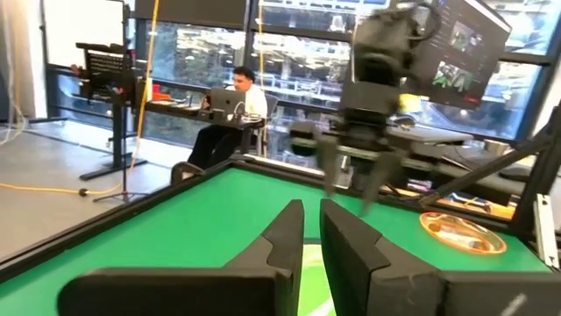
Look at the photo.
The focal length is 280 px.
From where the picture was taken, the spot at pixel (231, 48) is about 3.26 metres away.
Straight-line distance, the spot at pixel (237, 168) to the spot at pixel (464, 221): 0.57 metres.
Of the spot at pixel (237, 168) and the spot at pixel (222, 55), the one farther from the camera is the spot at pixel (222, 55).
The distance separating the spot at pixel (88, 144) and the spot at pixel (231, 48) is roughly 1.92 metres.
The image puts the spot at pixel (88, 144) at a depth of 3.11 metres.
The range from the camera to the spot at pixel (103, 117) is 3.56 metres.
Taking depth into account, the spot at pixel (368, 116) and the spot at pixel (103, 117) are 4.04 metres apart.
